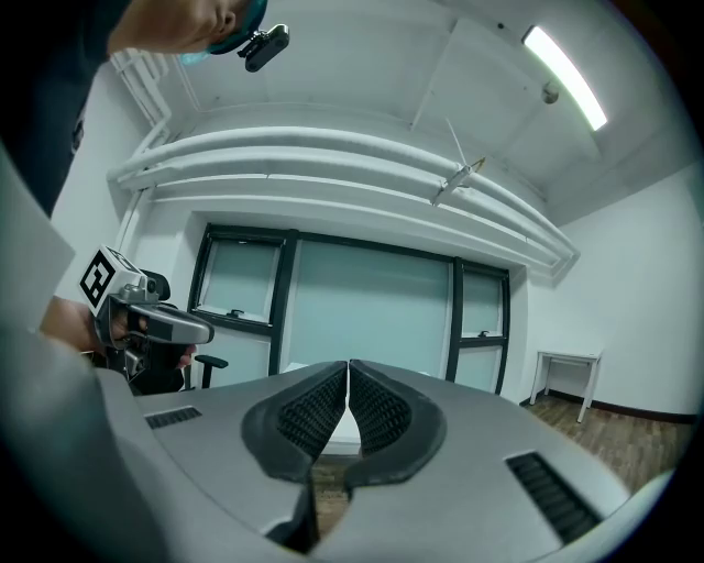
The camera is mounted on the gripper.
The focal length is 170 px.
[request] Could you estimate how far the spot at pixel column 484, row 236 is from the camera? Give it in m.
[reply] roughly 1.481 m
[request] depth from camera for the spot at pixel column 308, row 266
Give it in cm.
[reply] roughly 153.2 cm
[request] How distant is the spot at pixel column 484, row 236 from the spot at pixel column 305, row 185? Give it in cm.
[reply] roughly 183.9 cm
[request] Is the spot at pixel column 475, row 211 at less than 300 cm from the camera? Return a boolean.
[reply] true
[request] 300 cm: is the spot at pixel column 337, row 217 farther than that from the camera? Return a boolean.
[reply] false
